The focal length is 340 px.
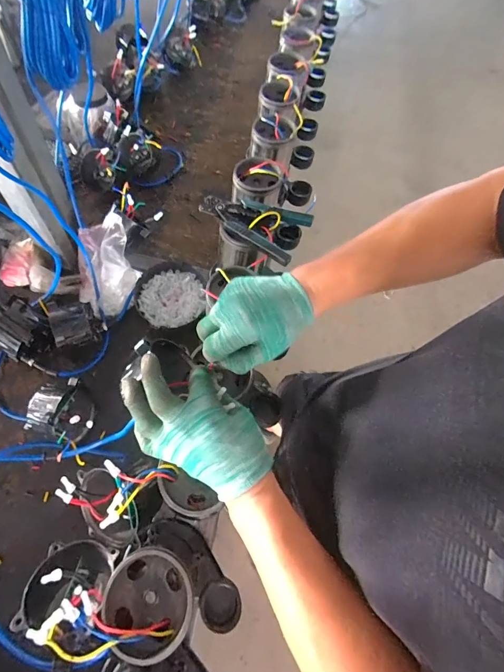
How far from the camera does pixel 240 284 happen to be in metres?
0.371

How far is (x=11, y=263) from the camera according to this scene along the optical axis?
0.600 meters

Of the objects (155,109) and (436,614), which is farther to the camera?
(155,109)

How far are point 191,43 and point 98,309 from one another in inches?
36.03

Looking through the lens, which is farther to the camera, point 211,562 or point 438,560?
point 211,562

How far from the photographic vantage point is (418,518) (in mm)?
260

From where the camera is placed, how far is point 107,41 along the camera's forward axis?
3.073ft

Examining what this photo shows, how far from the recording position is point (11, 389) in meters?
0.567

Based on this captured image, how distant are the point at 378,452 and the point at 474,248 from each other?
9.43 inches

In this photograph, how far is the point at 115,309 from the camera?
2.127 ft

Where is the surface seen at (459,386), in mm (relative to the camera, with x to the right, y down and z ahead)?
(147, 34, 270)

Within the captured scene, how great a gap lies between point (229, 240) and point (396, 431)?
0.374 meters

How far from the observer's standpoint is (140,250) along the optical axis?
738 millimetres

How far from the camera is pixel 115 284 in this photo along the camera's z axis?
61.9 cm

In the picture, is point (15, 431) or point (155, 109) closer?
point (15, 431)

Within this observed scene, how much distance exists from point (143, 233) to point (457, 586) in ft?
2.227

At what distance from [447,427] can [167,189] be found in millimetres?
790

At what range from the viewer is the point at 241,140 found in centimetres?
90.7

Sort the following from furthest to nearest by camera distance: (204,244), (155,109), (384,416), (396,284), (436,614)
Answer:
(155,109) > (204,244) > (396,284) > (384,416) > (436,614)

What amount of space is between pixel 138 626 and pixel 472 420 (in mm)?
364

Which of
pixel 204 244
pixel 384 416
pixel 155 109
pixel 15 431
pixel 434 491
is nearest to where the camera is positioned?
pixel 434 491

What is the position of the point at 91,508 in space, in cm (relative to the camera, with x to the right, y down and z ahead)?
(-20.7, 21.5, 42.6)

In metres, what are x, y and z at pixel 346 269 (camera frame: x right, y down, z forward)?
(0.098, -0.073, 0.378)
